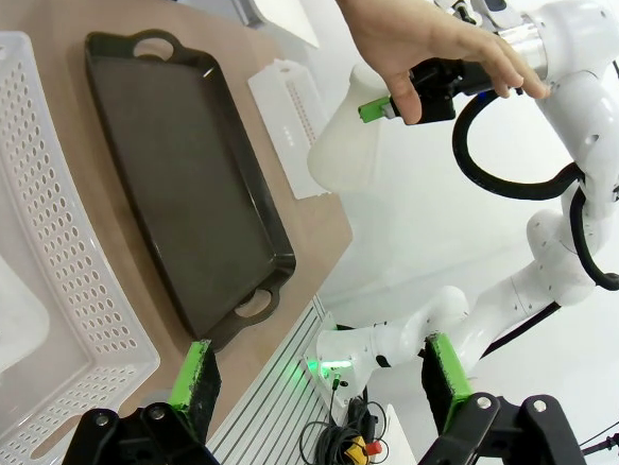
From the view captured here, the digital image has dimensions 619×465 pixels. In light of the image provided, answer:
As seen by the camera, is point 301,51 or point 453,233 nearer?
point 301,51

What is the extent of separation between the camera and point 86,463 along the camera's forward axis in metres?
0.070

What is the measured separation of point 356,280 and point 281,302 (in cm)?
129.9

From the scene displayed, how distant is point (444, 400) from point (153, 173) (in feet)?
1.337

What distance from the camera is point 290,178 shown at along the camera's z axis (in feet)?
2.532

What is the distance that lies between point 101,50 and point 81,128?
11.1 centimetres

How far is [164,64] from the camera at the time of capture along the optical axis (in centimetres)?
49.0

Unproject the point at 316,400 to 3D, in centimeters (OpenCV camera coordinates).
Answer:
(2.0, 43.5, 93.2)

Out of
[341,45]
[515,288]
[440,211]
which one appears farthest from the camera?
[440,211]

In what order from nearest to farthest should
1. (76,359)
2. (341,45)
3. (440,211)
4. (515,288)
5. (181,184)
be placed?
1. (76,359)
2. (181,184)
3. (515,288)
4. (341,45)
5. (440,211)

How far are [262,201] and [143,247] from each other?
26.5cm

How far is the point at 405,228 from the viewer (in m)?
1.739

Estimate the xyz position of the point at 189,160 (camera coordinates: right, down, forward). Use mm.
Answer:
(-160, -96, 492)

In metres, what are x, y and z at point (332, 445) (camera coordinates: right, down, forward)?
(0.061, 0.547, 0.886)

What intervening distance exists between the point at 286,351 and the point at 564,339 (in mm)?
1448

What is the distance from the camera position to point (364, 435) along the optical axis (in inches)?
41.25

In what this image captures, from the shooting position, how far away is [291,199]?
766 mm

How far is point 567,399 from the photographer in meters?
1.540

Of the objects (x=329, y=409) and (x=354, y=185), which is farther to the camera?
(x=329, y=409)

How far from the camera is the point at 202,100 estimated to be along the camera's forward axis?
1.839 feet

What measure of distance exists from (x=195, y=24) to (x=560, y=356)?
195.9 centimetres

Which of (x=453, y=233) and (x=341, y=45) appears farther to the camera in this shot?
(x=453, y=233)

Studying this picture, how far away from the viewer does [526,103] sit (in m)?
1.397
